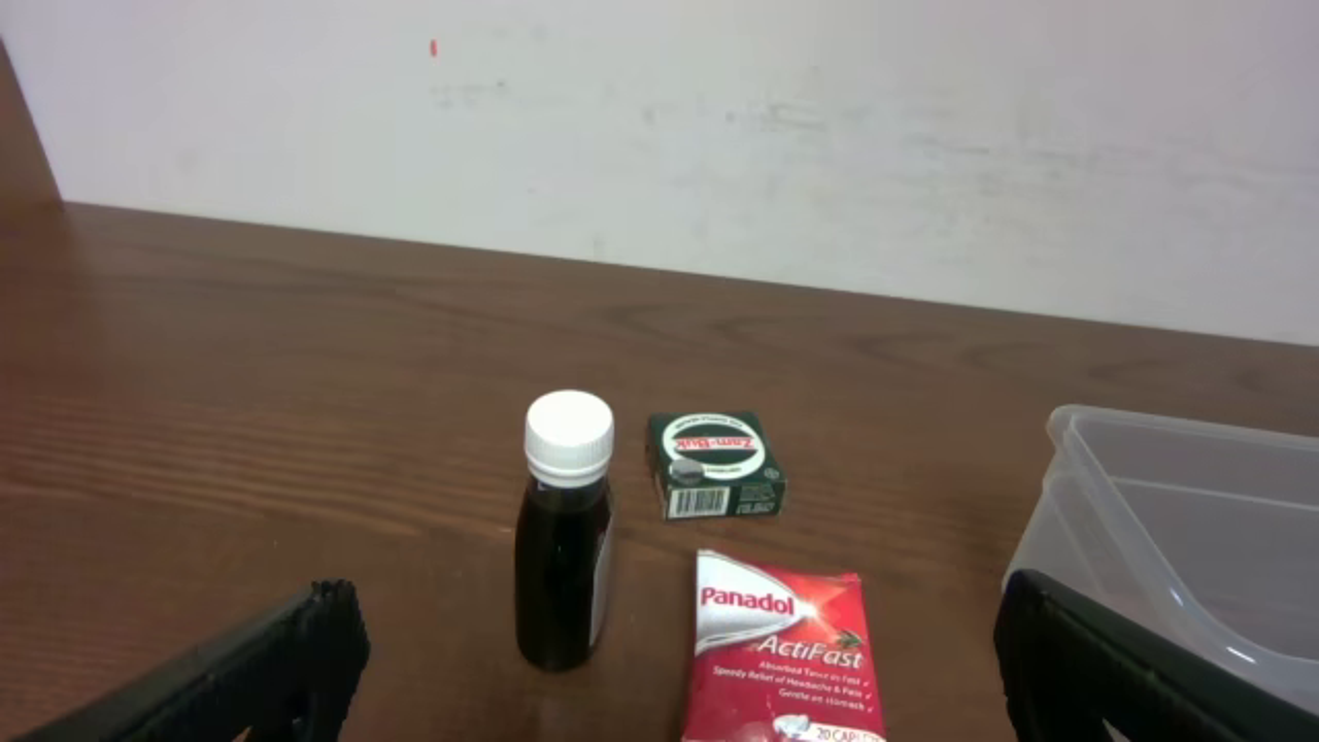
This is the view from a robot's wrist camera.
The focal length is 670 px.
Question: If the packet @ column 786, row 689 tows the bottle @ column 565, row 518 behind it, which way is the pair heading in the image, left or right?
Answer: right

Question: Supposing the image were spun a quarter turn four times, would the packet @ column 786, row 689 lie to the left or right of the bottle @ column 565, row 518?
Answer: right

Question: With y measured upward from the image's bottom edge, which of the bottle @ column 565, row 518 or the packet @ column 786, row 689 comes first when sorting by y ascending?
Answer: the packet

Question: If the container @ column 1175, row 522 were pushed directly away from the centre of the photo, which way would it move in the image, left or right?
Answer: right

